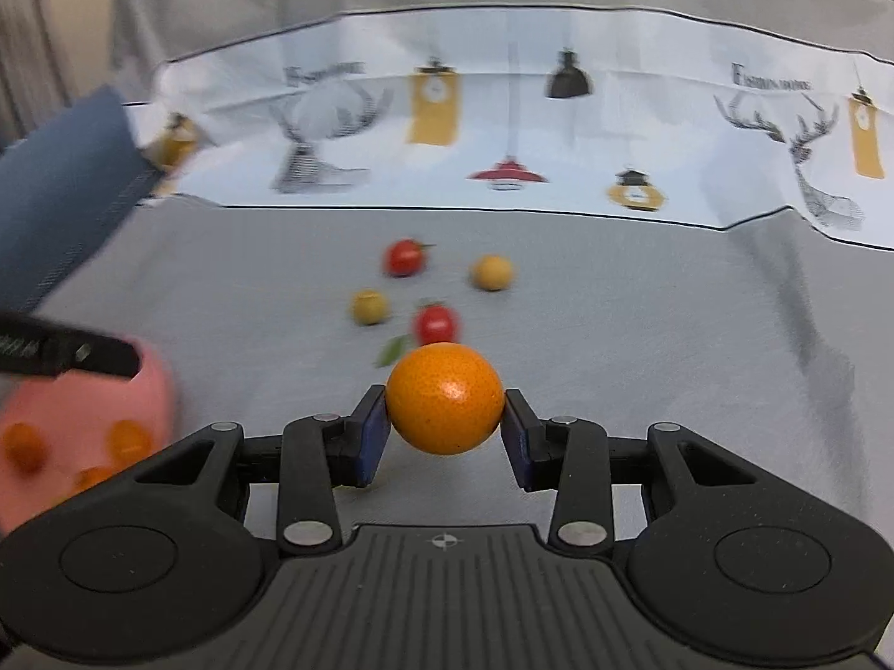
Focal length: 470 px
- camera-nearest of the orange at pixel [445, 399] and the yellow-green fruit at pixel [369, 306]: The orange
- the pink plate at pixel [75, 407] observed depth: 28.4cm
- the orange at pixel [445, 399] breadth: 3.3cm
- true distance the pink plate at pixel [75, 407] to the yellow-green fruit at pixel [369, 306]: 26.7cm
